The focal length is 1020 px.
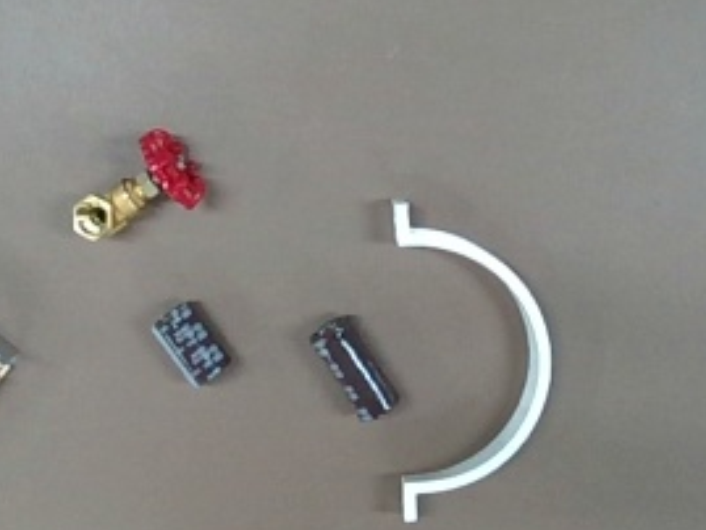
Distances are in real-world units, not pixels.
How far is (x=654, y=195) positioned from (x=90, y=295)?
353 mm

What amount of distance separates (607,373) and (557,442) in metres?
0.053

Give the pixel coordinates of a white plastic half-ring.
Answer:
(539,360)

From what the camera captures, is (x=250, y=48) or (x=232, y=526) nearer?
(x=250, y=48)

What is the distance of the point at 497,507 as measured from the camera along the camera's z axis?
0.658 m

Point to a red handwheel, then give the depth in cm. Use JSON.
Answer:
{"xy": [187, 184], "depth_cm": 58.3}

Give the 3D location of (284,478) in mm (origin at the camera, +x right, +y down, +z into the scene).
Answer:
(-44, 137, 648)

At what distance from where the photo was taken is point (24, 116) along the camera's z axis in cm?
60.9

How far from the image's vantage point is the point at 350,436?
64.7 centimetres

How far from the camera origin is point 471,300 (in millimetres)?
639

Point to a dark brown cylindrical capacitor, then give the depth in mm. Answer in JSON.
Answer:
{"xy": [353, 366], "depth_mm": 613}

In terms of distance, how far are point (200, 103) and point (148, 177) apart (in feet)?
0.186

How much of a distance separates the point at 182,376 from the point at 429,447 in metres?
0.163

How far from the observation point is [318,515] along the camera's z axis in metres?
0.653

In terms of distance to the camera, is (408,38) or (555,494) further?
(555,494)

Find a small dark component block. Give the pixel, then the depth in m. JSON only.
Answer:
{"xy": [192, 342], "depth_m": 0.609}

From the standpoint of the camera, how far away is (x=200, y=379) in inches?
24.15

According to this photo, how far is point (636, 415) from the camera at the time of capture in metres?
0.655

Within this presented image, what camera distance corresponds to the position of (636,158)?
24.91 inches

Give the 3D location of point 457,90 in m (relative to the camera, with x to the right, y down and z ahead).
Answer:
(0.062, -0.105, 0.621)
